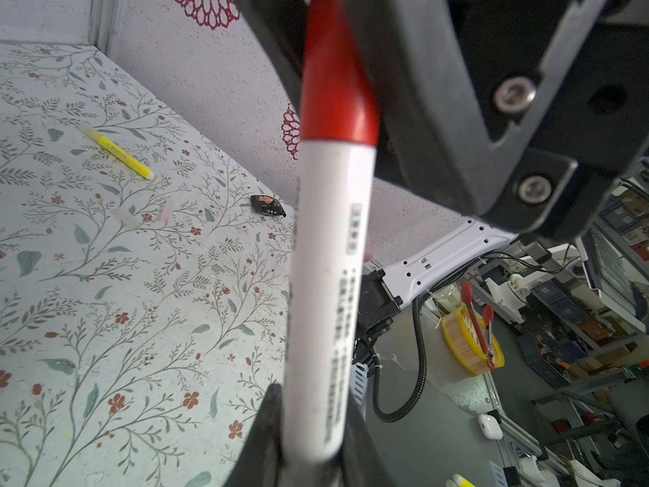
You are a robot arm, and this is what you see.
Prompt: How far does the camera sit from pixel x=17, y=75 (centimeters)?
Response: 42.1

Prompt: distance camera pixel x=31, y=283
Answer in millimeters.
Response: 281

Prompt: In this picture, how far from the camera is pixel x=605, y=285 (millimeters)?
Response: 507

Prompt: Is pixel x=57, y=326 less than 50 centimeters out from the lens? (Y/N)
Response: Y

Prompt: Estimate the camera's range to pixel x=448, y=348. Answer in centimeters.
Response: 75.8

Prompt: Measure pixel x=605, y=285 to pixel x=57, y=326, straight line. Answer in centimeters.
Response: 80.9

